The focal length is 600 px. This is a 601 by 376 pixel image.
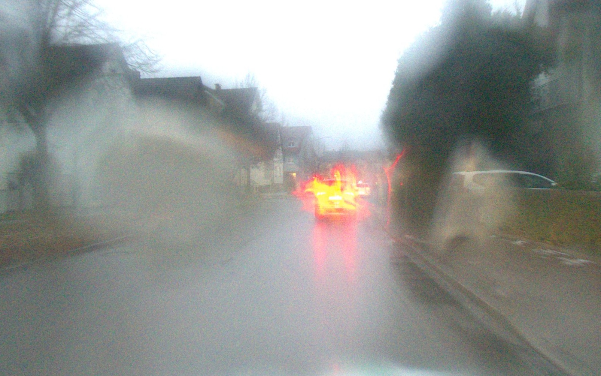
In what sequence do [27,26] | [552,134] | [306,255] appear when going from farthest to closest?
1. [552,134]
2. [27,26]
3. [306,255]

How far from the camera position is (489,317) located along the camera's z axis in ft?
21.7

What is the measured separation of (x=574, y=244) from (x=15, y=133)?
33.6m

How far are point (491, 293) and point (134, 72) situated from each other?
16561 mm

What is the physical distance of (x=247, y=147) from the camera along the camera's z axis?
2088 inches

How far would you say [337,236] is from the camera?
25.1m

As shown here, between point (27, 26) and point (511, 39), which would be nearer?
point (27, 26)

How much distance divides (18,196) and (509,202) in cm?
2475

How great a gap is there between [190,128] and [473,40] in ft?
68.9

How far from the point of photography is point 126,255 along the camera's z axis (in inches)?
509

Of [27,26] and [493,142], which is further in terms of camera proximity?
[493,142]

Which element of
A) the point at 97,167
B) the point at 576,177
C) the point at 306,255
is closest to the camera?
the point at 306,255

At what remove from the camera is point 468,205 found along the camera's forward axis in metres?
18.6

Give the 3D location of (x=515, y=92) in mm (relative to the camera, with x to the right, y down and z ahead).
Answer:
(7534, -3173, 20878)

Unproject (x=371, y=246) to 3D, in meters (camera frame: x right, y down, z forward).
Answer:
(1.56, 1.22, 13.18)

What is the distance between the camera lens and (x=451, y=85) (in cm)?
2126

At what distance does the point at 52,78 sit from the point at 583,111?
19.0m

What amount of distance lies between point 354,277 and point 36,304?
445cm

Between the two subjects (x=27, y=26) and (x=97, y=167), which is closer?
(x=27, y=26)

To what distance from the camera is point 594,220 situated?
32.6 ft

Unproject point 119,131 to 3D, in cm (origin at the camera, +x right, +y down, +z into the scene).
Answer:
(-1209, -360, 4086)

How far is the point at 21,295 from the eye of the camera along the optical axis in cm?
853

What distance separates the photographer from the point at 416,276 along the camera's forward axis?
9587mm
